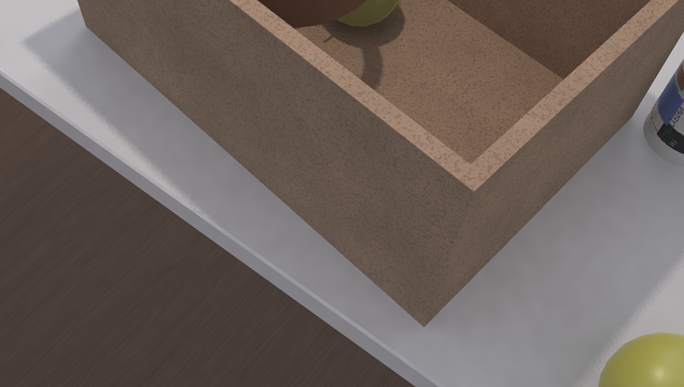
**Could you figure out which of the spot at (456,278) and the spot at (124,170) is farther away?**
The spot at (124,170) is further.

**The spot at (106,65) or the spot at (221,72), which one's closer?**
Looks like the spot at (221,72).

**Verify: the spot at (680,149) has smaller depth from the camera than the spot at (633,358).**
No

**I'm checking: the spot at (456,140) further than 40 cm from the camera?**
Yes

